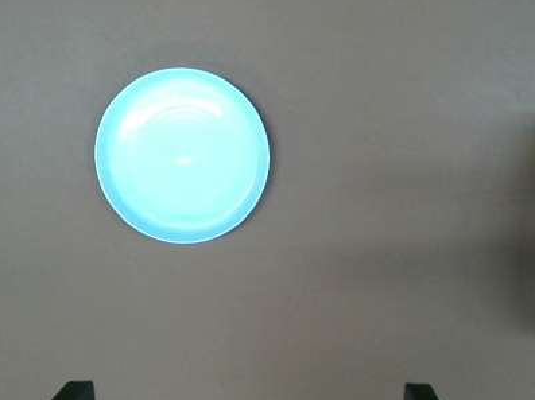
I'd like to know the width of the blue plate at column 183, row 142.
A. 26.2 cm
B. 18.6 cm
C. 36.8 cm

B. 18.6 cm

